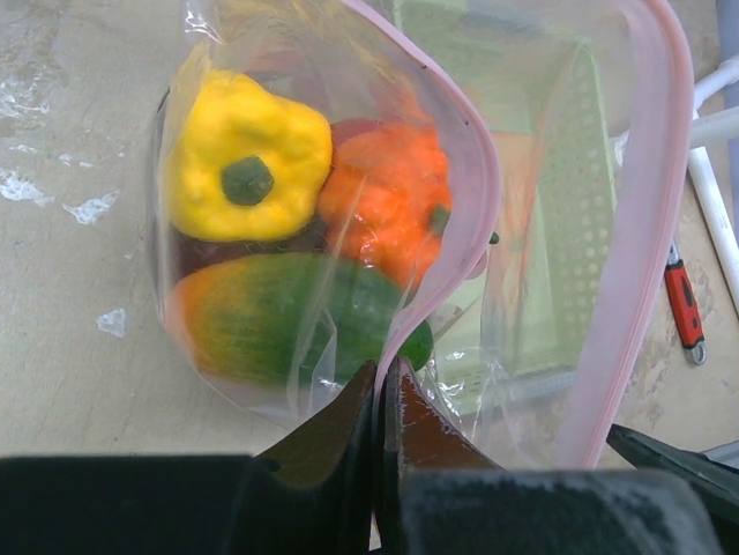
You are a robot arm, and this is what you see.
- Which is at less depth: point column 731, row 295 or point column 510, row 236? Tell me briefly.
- That would be point column 510, row 236.
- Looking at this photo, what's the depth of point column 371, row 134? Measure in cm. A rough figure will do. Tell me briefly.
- Its depth is about 22 cm.
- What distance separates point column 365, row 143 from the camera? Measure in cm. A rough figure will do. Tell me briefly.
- Its depth is about 22 cm.
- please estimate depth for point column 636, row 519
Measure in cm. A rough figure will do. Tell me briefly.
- That's 3 cm.
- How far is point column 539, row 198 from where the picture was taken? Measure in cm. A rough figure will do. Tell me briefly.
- About 49 cm.
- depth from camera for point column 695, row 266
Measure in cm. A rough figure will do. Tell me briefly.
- Somewhere near 61 cm.
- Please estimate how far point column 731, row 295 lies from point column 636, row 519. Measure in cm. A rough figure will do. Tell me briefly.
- Looks like 79 cm.
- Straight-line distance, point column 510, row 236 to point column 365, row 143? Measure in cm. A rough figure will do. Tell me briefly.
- Around 28 cm.
